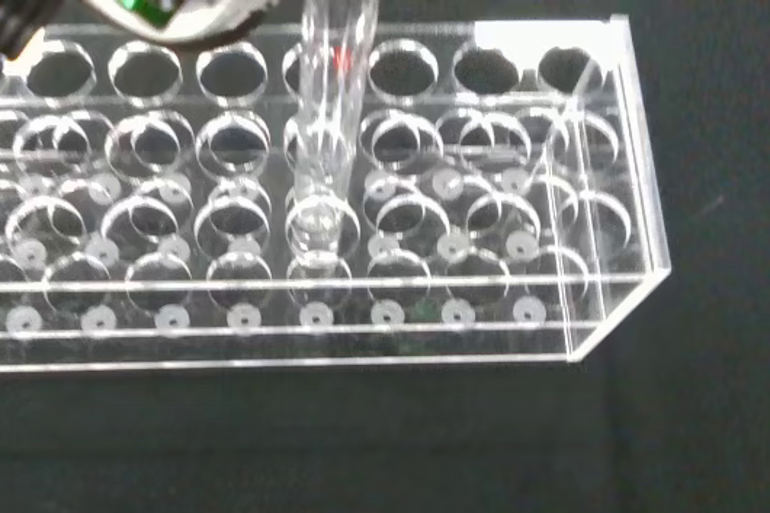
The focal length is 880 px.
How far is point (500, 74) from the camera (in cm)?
26.6
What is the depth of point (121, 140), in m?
0.256
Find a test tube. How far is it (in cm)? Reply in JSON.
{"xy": [340, 28], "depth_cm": 20.3}
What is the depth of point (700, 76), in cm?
33.7
